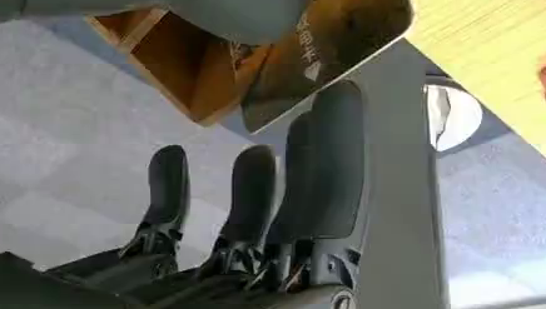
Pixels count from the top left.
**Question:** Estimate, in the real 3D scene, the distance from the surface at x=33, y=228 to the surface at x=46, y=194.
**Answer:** 40 cm.

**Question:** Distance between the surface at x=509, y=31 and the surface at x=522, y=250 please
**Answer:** 232 cm.

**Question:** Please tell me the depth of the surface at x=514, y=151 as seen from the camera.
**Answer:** 171 cm.

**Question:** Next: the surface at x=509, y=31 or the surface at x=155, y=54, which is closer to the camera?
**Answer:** The surface at x=155, y=54.

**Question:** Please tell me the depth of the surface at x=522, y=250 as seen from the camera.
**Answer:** 238 cm.

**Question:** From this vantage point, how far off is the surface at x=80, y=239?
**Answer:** 258 cm.

